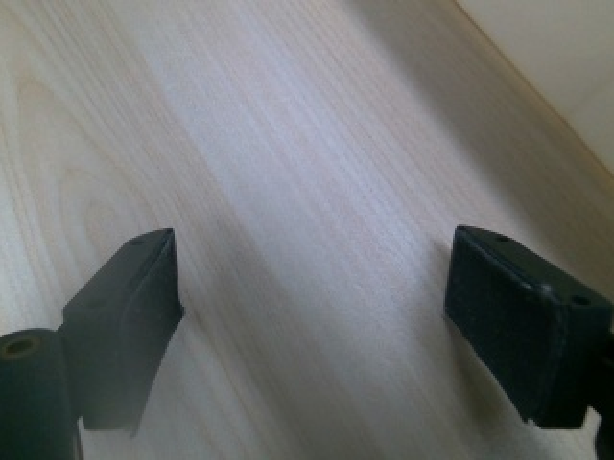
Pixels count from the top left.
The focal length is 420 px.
Please determine whether the box wall at [609, 66] is closer to the camera than point [112, 296].
A. Yes B. No
Answer: B. No
Guess how far point [256, 211] is from the lens.
A. 27.2 centimeters B. 7.6 centimeters C. 11.6 centimeters D. 17.7 centimeters
Answer: C. 11.6 centimeters
Estimate how far from the lens point [152, 50] is.
A. 12.9 centimeters B. 27.9 centimeters C. 60.2 centimeters
Answer: A. 12.9 centimeters
So how far away from us is point [369, 165] in this picture?
A. 5.9 centimeters B. 11.8 centimeters
Answer: B. 11.8 centimeters
Range to point [350, 25]?
A. 24.6 centimeters B. 12.9 centimeters
Answer: B. 12.9 centimeters
From this vantage point, how far off is point [382, 328]?
A. 10.8 centimeters B. 18.7 centimeters C. 32.4 centimeters
Answer: A. 10.8 centimeters
Find the distance between point [227, 119] and the camera.
A. 7.1 centimeters B. 12.3 centimeters C. 4.1 centimeters
Answer: B. 12.3 centimeters
